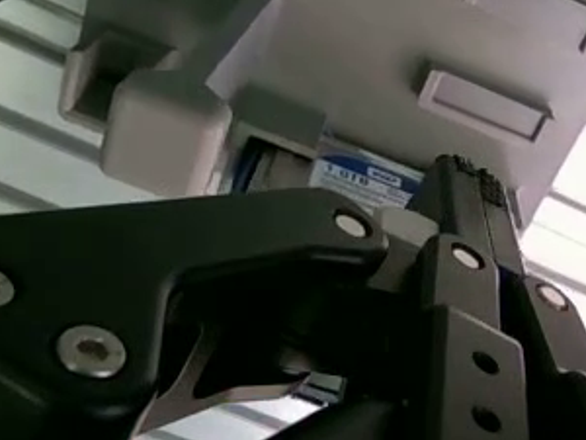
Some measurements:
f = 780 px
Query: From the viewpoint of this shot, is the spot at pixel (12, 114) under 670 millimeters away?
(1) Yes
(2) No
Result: 1
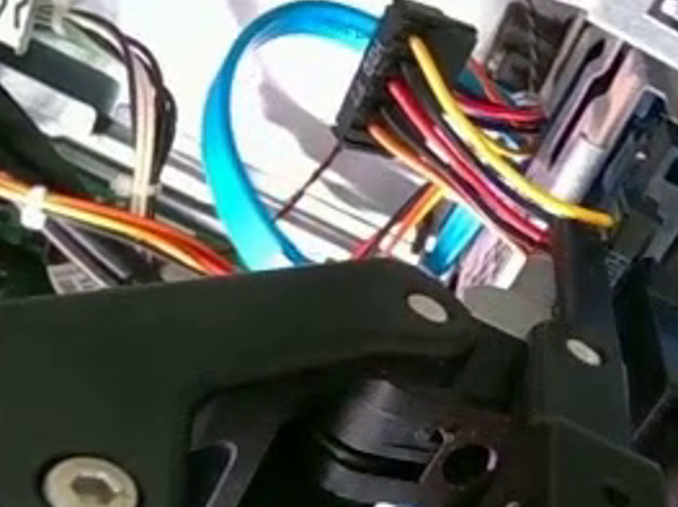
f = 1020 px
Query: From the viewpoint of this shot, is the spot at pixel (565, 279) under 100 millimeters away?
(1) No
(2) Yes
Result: 1
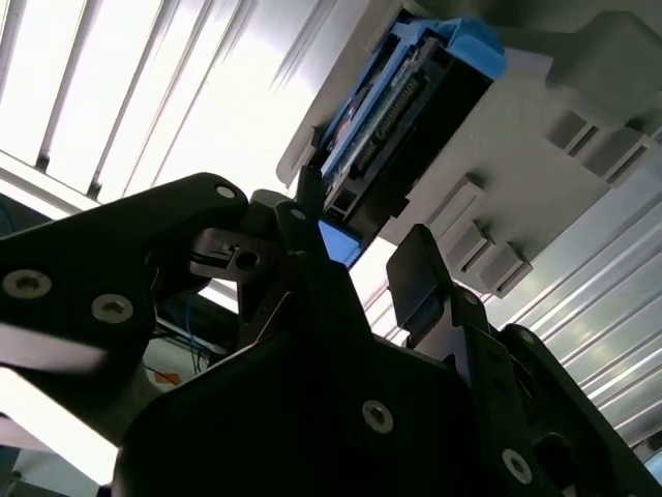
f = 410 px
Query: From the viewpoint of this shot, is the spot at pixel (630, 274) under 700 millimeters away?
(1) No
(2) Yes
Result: 2
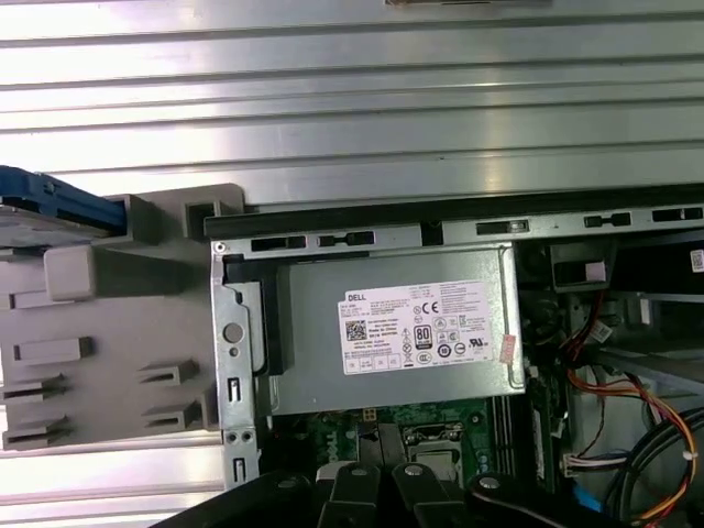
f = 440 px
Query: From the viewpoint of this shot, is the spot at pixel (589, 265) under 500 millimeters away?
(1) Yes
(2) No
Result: 1
